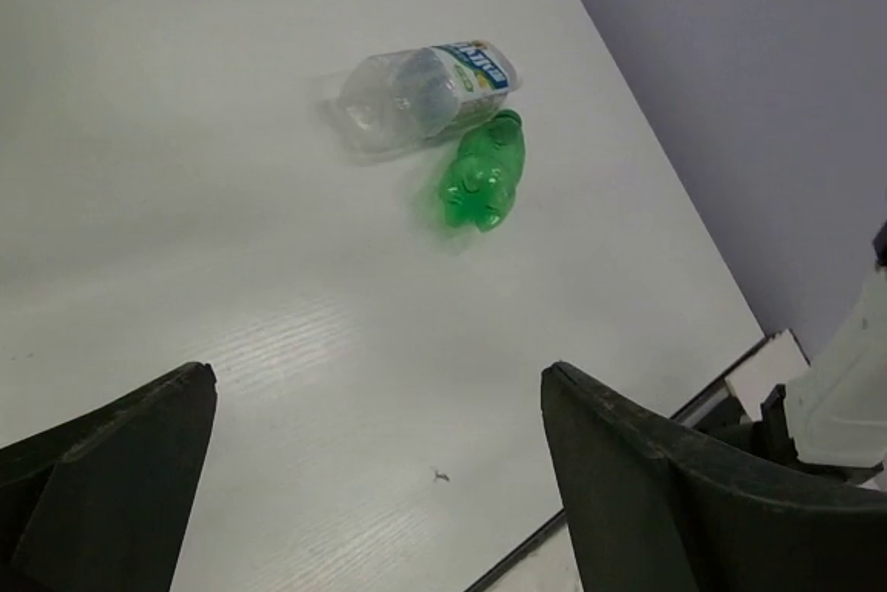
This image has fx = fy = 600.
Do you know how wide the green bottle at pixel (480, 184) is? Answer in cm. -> That'd be about 6.1 centimetres.
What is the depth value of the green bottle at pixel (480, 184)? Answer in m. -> The depth is 0.465 metres.
